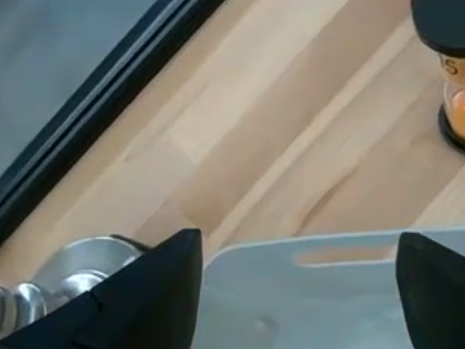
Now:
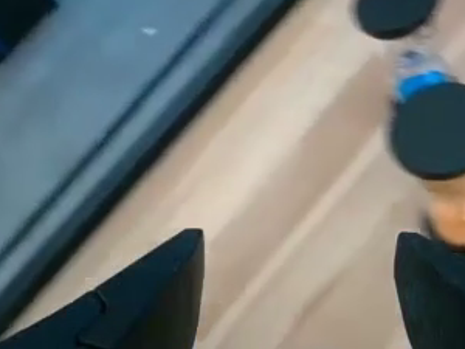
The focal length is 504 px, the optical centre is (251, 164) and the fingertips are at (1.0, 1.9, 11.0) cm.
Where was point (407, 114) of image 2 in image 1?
out of view
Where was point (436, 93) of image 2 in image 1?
out of view
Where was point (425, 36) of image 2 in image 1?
out of view
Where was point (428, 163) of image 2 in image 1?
[456, 38]
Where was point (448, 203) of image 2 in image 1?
out of view
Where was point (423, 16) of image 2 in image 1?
out of view
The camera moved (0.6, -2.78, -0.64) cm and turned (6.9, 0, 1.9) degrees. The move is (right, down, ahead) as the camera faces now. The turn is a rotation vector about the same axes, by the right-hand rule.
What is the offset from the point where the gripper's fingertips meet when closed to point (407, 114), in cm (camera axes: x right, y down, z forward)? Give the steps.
In image 1: out of view, so can't triangulate
Depth by eye ≈ 22.3 cm
Right of the camera = (x - centre x) · depth / focal length = (407 - 251) · 22.3 / 504 = 6.9 cm
Down from the camera = (y - centre y) · depth / focal length = (114 - 164) · 22.3 / 504 = -2.2 cm
Offset = (right, down, depth) - fingertips = (6.9, -2.2, 22.3) - (1.0, 1.9, 11.0) = (5.9, -4.1, 11.3) cm
Between the fingers? no
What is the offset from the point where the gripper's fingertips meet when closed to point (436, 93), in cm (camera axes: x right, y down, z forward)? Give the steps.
In image 1: out of view, so can't triangulate
Depth by eye ≈ 22.1 cm
Right of the camera = (x - centre x) · depth / focal length = (436 - 251) · 22.1 / 504 = 8.1 cm
Down from the camera = (y - centre y) · depth / focal length = (93 - 164) · 22.1 / 504 = -3.1 cm
Offset = (right, down, depth) - fingertips = (8.1, -3.1, 22.1) - (1.0, 1.9, 11.0) = (7.1, -5.0, 11.1) cm
Between the fingers? no
